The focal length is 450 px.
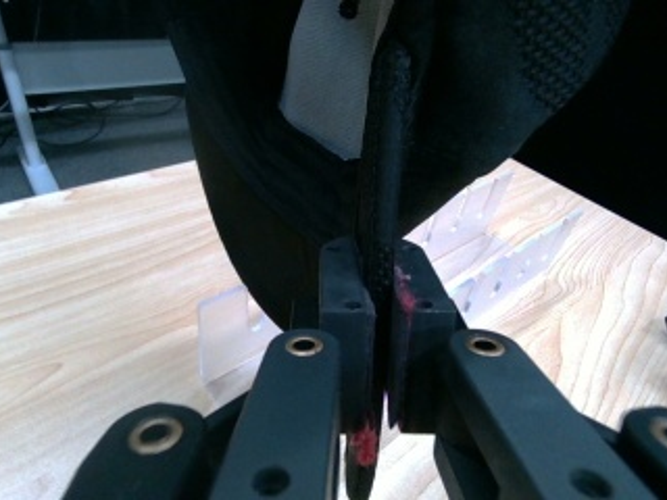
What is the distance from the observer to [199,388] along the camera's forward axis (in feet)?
0.84

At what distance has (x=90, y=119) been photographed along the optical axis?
1786 millimetres

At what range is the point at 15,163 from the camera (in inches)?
58.15

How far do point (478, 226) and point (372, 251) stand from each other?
0.34 metres

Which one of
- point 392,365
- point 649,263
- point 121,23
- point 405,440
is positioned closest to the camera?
point 392,365

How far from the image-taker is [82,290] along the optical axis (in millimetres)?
298

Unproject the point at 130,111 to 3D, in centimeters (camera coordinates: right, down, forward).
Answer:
(-86.8, -59.1, 190.3)

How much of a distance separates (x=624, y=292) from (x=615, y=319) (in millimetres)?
45

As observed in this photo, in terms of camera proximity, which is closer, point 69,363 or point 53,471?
point 53,471

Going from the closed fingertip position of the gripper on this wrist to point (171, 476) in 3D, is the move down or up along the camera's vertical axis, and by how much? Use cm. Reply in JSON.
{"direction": "down", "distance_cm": 1.8}

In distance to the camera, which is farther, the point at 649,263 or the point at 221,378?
the point at 649,263

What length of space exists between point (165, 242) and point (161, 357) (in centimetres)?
10.9

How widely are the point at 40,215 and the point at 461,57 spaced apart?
0.37m

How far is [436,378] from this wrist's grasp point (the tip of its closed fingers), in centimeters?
3.8

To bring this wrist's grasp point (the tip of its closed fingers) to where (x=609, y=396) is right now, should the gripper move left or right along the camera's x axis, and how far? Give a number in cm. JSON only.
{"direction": "right", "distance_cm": 17.6}

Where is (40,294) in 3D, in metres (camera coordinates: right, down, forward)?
(-0.192, 0.029, 0.290)

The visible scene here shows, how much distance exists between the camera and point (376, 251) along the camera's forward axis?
0.09 m

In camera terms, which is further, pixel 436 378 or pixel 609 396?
pixel 609 396

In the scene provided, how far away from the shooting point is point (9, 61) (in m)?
1.26

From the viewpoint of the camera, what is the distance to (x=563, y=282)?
1.277ft

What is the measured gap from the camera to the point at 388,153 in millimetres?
81

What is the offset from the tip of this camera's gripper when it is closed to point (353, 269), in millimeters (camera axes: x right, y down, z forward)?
(-3, -3, -19)

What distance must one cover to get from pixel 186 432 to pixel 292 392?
1.4cm

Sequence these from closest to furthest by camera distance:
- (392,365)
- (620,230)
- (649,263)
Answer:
(392,365) → (649,263) → (620,230)

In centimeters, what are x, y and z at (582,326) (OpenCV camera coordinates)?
(19.2, 5.9, 35.2)

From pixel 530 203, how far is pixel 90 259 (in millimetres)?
424

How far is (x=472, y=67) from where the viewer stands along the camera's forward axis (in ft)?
0.25
